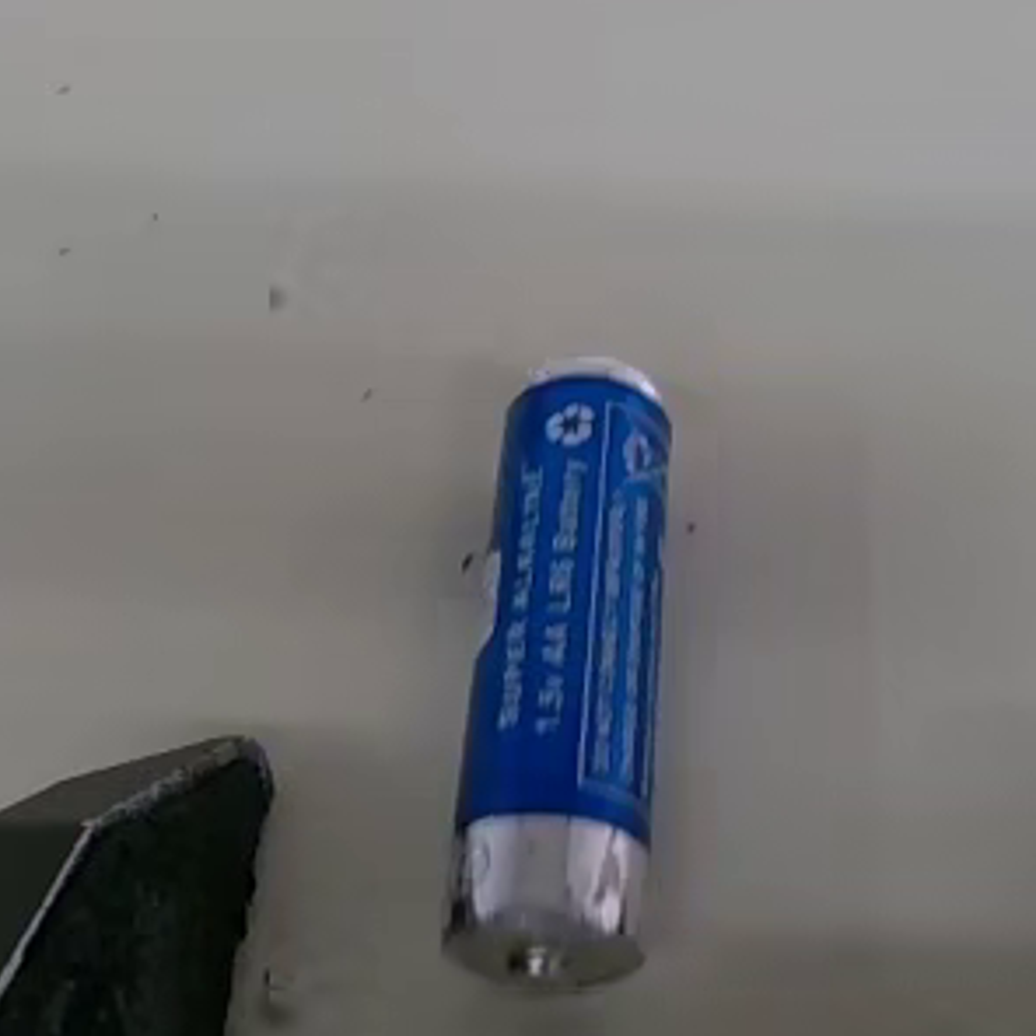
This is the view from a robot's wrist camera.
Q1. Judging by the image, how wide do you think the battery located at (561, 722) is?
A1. 1.3 centimeters

